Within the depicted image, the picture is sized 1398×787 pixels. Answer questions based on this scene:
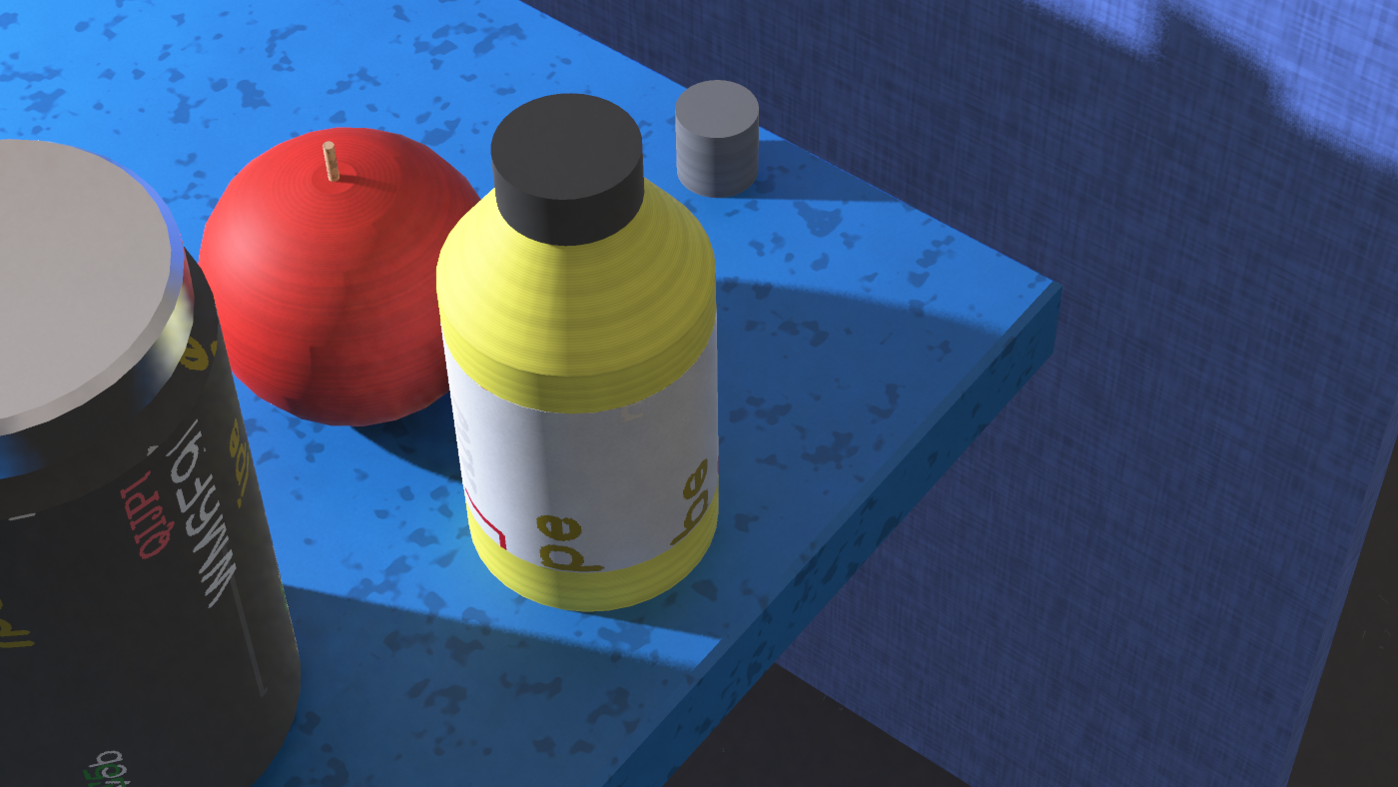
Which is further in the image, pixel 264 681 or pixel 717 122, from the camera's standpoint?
pixel 717 122

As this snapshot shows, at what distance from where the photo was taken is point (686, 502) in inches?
21.78

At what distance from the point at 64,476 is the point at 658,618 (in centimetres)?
16.8

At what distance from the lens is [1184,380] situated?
108.7 cm

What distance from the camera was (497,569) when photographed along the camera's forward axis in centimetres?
57.1

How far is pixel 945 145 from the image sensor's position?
109.0cm

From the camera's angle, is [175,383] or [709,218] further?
[709,218]

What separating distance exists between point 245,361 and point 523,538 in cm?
7.8

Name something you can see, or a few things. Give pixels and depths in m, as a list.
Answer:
- cylinder (717,138): 0.635 m

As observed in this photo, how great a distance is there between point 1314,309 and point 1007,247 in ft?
0.499

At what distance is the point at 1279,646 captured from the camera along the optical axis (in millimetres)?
1165

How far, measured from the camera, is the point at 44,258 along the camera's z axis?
44.8 centimetres

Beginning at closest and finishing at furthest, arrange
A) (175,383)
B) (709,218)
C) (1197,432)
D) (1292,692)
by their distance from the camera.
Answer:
(175,383)
(709,218)
(1197,432)
(1292,692)

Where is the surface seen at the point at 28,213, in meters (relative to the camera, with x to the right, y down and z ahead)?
(-0.122, -0.033, 0.455)

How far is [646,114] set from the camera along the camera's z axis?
672mm

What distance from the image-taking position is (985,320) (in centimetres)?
62.3

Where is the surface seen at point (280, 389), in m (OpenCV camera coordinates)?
(-0.095, -0.001, 0.571)

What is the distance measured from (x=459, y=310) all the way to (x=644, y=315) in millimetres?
38
